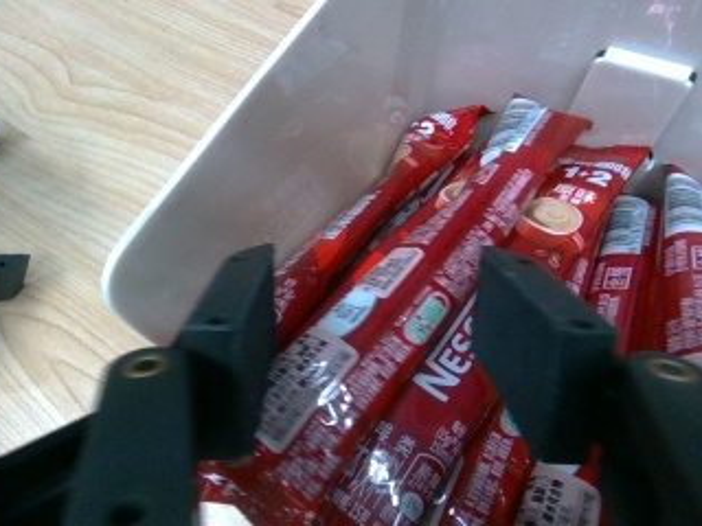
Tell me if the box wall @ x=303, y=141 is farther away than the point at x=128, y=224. No.
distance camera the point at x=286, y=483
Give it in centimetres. 8.7
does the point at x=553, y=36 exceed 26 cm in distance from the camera No.
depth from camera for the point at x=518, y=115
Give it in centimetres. 15.0
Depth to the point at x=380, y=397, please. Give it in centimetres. 9.6
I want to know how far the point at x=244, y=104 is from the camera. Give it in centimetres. 9.3
